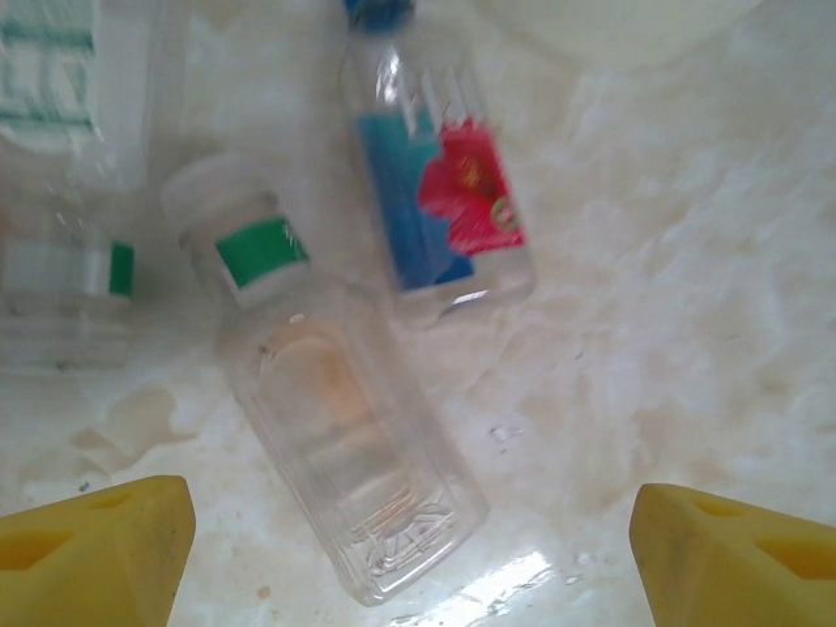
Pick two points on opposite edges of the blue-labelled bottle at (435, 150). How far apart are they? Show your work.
Physical size ≈ 5.4 cm
Opposite edges: (369, 167), (494, 136)
Size in pixels = √((494 - 369)² + (167 - 136)²) = 129 px
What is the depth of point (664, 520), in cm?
8.4
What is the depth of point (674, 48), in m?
0.283
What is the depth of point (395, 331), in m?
0.237
